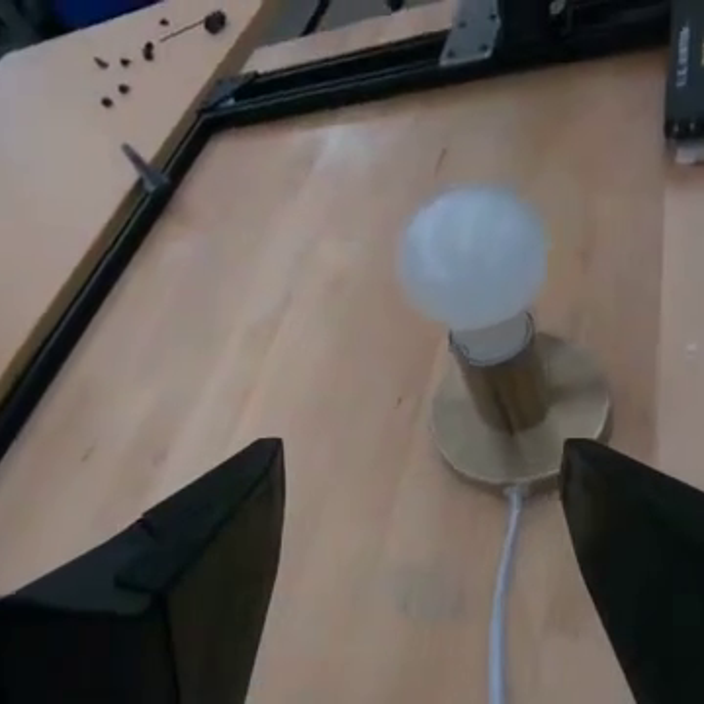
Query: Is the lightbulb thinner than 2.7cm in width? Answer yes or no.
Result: no
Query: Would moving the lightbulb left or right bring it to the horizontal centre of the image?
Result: left
